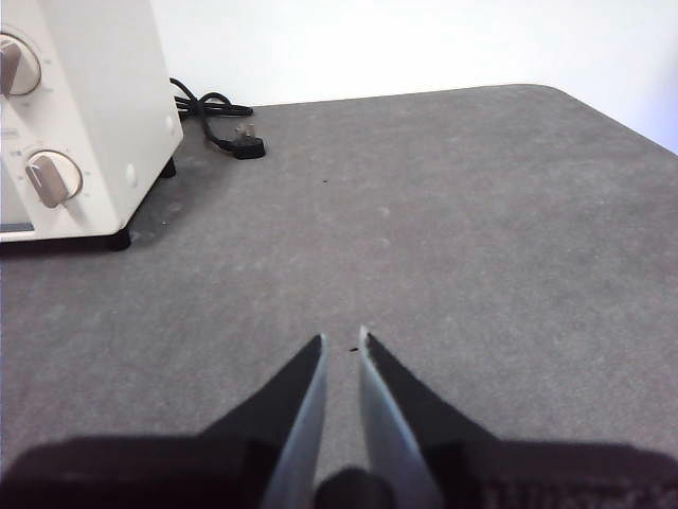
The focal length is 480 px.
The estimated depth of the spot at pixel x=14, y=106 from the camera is 306 millimeters.
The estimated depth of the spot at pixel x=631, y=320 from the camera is 303 millimeters.
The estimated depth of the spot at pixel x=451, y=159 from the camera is 525 millimeters.
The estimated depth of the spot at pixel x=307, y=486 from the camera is 104 millimeters.
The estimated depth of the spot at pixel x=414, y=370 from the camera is 277 millimeters.
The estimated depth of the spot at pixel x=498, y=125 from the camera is 605 millimeters.
